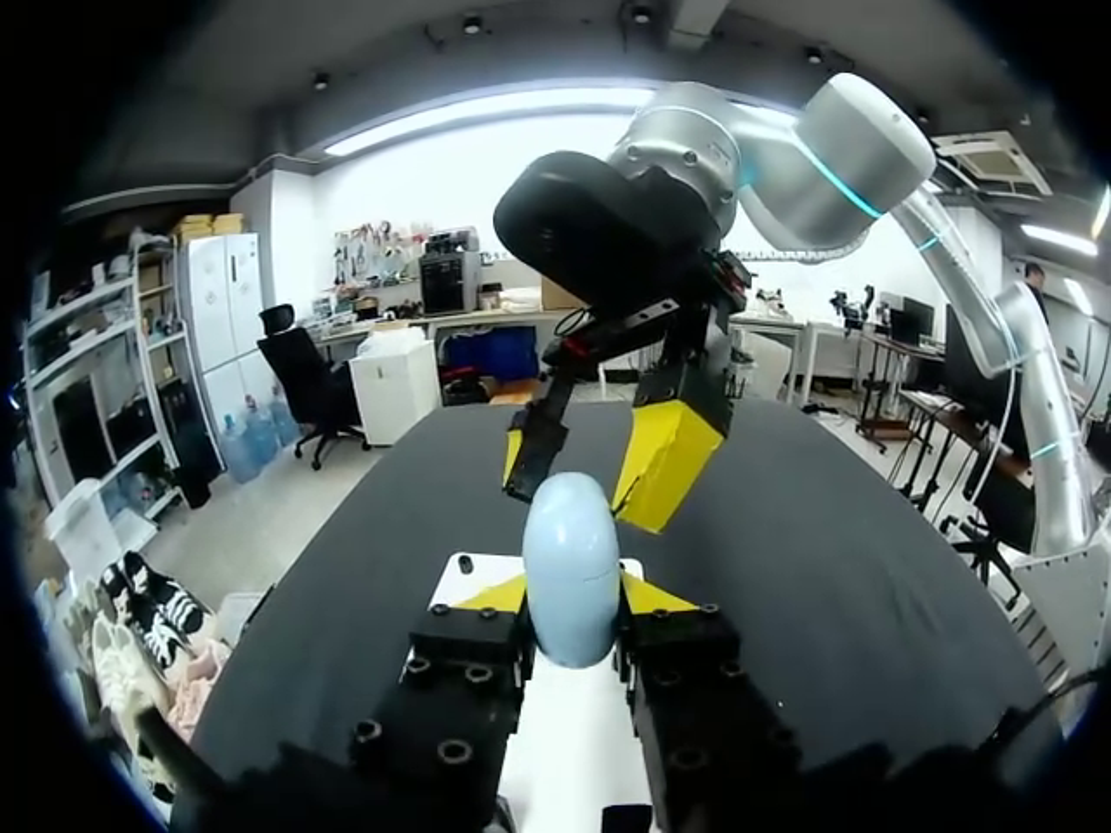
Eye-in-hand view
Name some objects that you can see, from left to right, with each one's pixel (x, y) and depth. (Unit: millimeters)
- plastic water bottle: [287, 429], 2227 mm
- black office chair: [320, 396], 1909 mm
- white cabinet: [393, 393], 1986 mm
- cardboard box: [511, 393], 2533 mm
- cardboard box: [554, 297], 2278 mm

